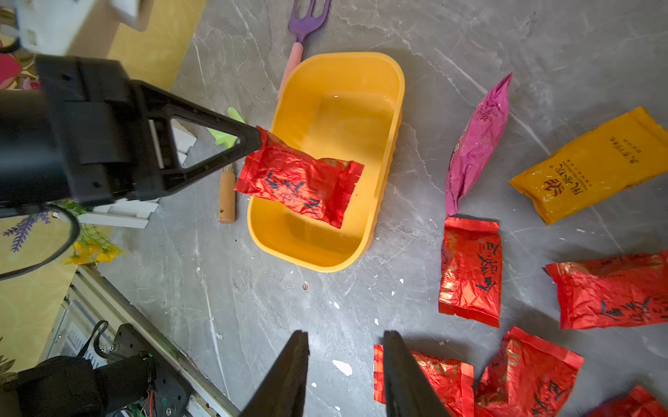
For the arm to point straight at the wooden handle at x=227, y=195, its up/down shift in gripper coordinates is 0.06 m down.
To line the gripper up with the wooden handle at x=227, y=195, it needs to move 0.19 m left.
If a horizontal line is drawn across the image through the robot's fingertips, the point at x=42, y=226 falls above it.
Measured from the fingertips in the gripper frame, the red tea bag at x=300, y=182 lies 0.03 m left, 0.02 m up and 0.11 m forward.
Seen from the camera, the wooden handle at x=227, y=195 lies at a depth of 0.38 m.
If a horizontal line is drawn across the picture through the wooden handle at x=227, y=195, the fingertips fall below it.
